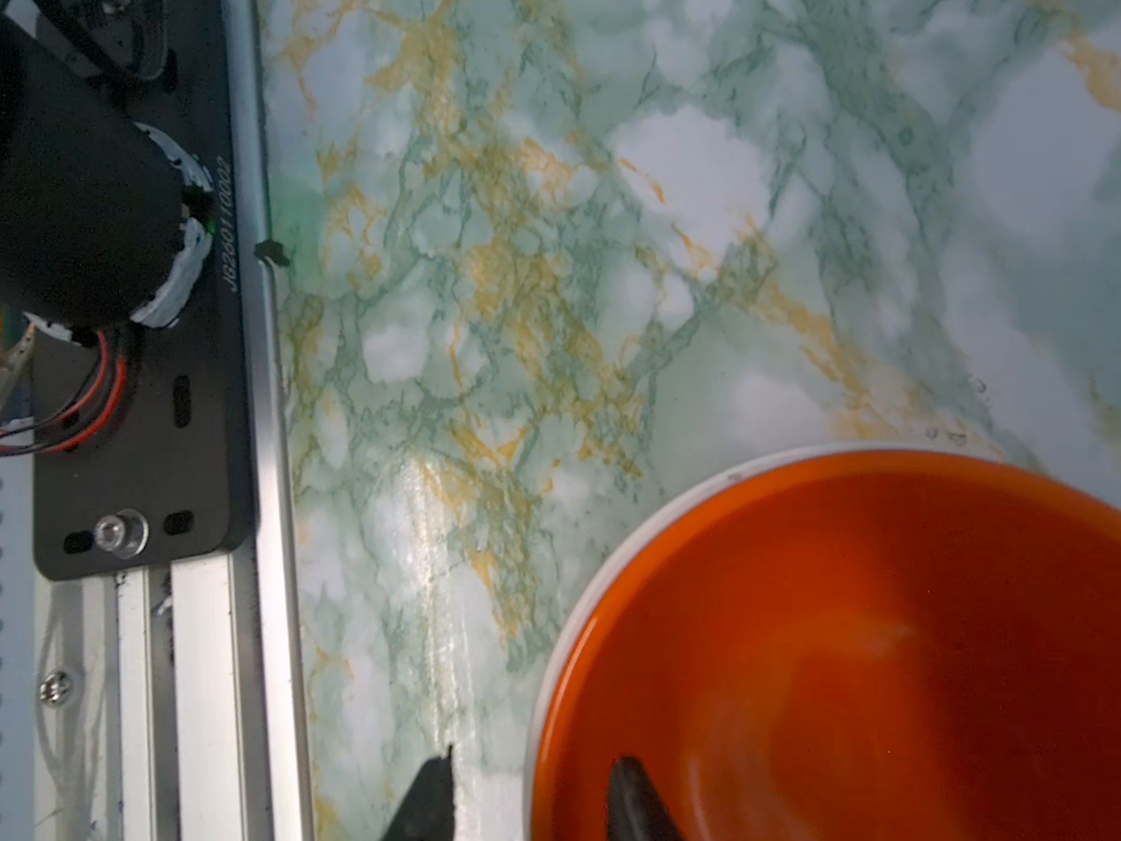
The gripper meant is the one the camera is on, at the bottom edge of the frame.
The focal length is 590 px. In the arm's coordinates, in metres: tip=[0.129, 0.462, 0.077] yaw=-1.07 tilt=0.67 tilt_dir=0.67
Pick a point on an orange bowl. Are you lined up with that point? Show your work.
Orange bowl: at (978, 739)
Going straight down, the gripper lands at: (516, 792)
Offset right in the picture ≈ 0.090 m
Offset up in the picture ≈ 0.001 m
Picture right, in the arm's axes = (cos(yaw), sin(yaw)) = (cos(-1.07), sin(-1.07)) = (0.480, -0.877)
Picture up, in the arm's axes = (-sin(yaw), cos(yaw)) = (0.877, 0.480)
Move = offset right × picture right + offset up × picture up = 0.090 × (0.480, -0.877) + 0.001 × (0.877, 0.480) = (0.044, -0.078) m
Goal = tip + move = (0.129, 0.462) + (0.044, -0.078) = (0.173, 0.384) m
Distance to move = √(0.044² + (-0.078)²) = 0.090 m
Lined up (within 0.02 m)? 0.090 ≥ 0.02, so no
